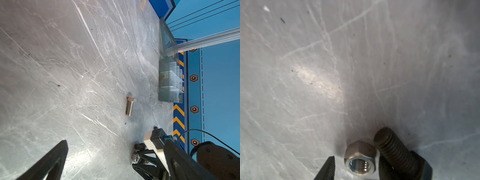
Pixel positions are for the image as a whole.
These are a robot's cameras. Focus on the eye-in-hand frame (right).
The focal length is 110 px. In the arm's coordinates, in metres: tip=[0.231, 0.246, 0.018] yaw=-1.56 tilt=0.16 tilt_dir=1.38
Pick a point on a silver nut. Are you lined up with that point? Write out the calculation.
Silver nut: at (360, 161)
Where the gripper would land: (355, 162)
Offset right in the picture ≈ 0.004 m
Offset up in the picture ≈ 0.004 m
Picture right, in the arm's axes = (cos(yaw), sin(yaw)) = (cos(-1.56), sin(-1.56)) = (0.011, -1.000)
Picture up, in the arm's axes = (-sin(yaw), cos(yaw)) = (1.000, 0.011)
Move = offset right × picture right + offset up × picture up = 0.004 × (0.011, -1.000) + 0.004 × (1.000, 0.011) = (0.004, -0.004) m
Target = tip + move = (0.231, 0.246) + (0.004, -0.004) = (0.235, 0.242) m
Length of the move = √(0.004² + (-0.004)²) = 0.006 m
Lined up (within 0.02 m)? 0.006 < 0.02, so yes
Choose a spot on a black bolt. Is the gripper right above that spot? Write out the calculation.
Black bolt: at (404, 157)
Where the gripper would land: (355, 162)
Offset right in the picture ≈ 0.034 m
Offset up in the picture ≈ 0.022 m
Picture right, in the arm's axes = (cos(yaw), sin(yaw)) = (cos(-1.56), sin(-1.56)) = (0.011, -1.000)
Picture up, in the arm's axes = (-sin(yaw), cos(yaw)) = (1.000, 0.011)
Move = offset right × picture right + offset up × picture up = 0.034 × (0.011, -1.000) + 0.022 × (1.000, 0.011) = (0.022, -0.034) m
Target = tip + move = (0.231, 0.246) + (0.022, -0.034) = (0.253, 0.212) m
Length of the move = √(0.022² + (-0.034)²) = 0.040 m
Lined up (within 0.02 m)? 0.040 ≥ 0.02, so no
